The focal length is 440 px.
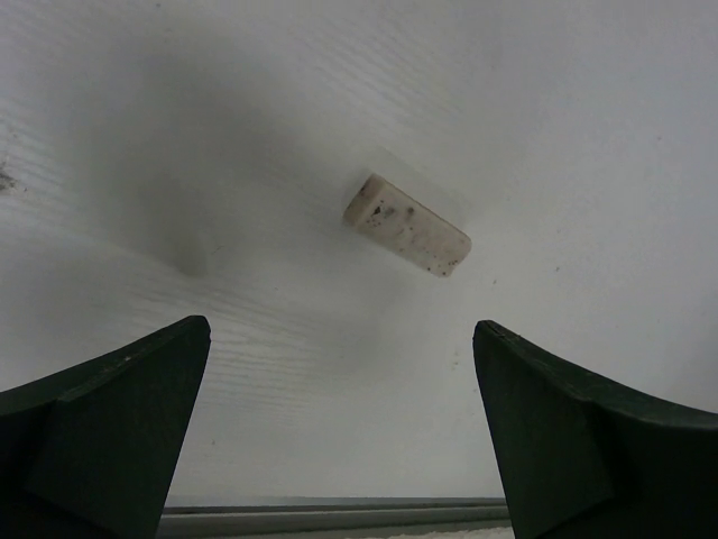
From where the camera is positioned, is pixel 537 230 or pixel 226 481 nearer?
pixel 537 230

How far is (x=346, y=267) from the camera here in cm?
17.5

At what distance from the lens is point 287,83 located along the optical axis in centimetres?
12.8

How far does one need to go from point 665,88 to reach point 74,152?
0.728 ft

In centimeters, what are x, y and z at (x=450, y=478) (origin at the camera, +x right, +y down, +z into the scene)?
(7.1, 14.9, 32.1)

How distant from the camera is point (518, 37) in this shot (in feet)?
0.479

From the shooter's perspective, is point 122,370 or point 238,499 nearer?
point 122,370

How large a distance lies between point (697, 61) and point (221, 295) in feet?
0.705

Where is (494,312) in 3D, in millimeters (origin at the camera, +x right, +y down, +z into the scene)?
(72, 19, 226)

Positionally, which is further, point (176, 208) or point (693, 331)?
point (693, 331)

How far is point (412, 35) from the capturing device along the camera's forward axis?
0.133 meters

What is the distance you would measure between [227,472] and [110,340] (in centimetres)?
10.4

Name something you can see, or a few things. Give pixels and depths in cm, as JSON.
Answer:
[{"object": "tan eraser", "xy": [406, 225], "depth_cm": 16.2}]

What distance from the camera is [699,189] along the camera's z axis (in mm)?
231

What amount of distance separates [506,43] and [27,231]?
0.528 feet

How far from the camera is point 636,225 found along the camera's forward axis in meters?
0.229

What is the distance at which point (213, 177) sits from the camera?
0.446ft

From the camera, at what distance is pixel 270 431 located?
0.216 metres
